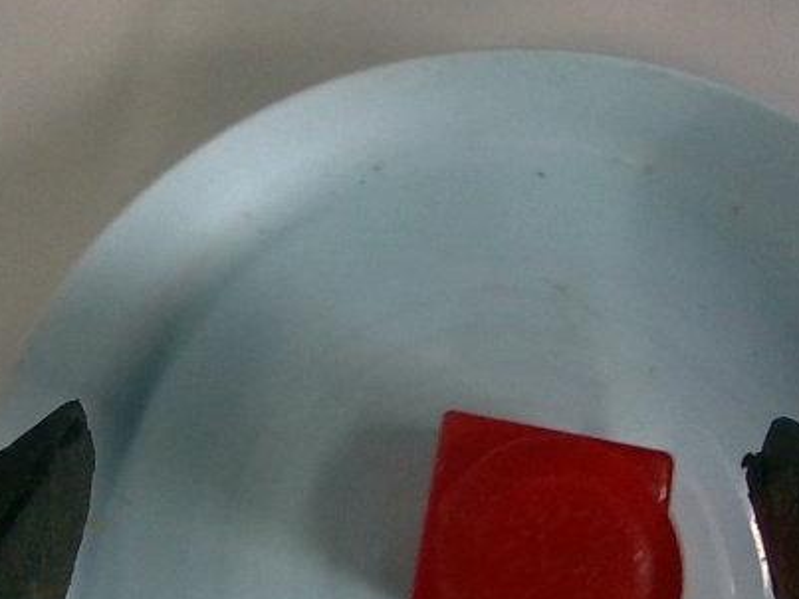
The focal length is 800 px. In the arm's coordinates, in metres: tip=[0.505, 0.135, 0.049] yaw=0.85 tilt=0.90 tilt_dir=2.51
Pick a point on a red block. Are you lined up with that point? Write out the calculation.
Red block: pixel (550, 576)
Spot straight below the gripper: (430, 467)
Error right in the picture ≈ 0.015 m
Error up in the picture ≈ -0.017 m
Picture right, in the arm's axes = (cos(yaw), sin(yaw)) = (cos(0.85), sin(0.85)) = (0.660, 0.751)
Picture up, in the arm's axes = (-sin(yaw), cos(yaw)) = (-0.751, 0.660)
Move = error right × picture right + error up × picture up = 0.015 × (0.660, 0.751) + (-0.017) × (-0.751, 0.660) = (0.023, 0.000) m
Goal = tip + move = (0.505, 0.135) + (0.023, 0.000) = (0.528, 0.135) m
Length of the move = √(0.023² + 0.000²) = 0.023 m
Lined up (within 0.02 m)? 0.023 ≥ 0.02, so no
